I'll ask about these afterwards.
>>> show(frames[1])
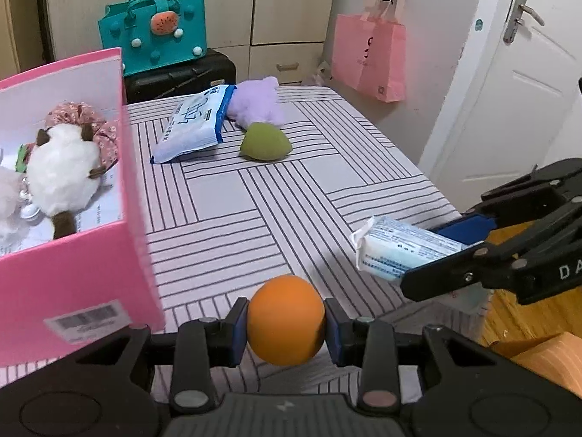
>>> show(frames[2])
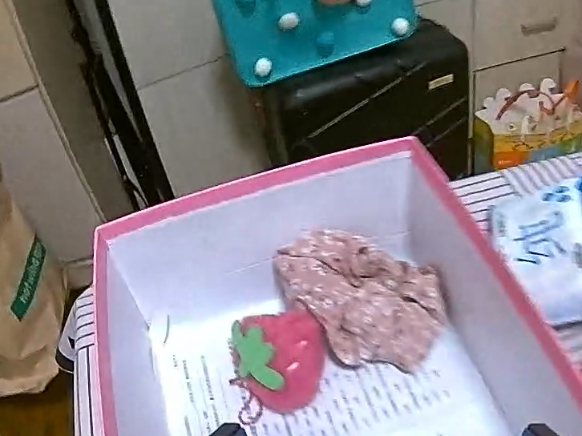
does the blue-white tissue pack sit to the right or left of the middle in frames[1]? Left
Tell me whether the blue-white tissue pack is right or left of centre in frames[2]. Right
